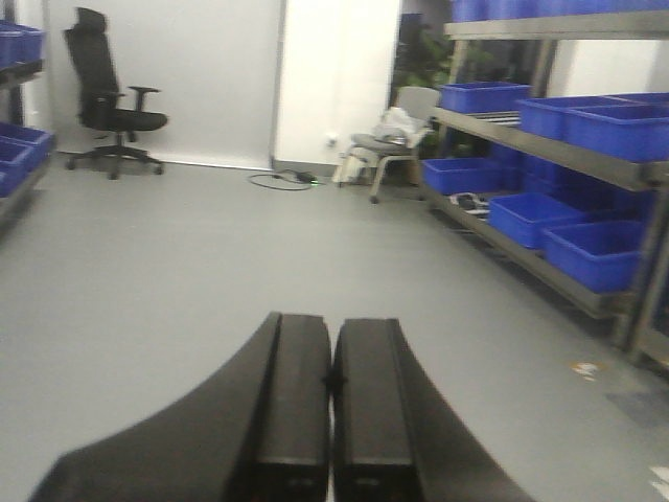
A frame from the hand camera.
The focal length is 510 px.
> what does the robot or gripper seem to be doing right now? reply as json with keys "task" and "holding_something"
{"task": "no clear task, just facing an open floor in a storage room", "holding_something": false}
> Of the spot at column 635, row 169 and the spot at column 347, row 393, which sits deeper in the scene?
spot at column 635, row 169
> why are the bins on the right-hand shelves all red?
they're not red, they're blue
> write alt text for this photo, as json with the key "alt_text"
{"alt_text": "dark gripper fingers in front of an open grey floor, with shelves of blue bins on both sides and chairs at the back"}
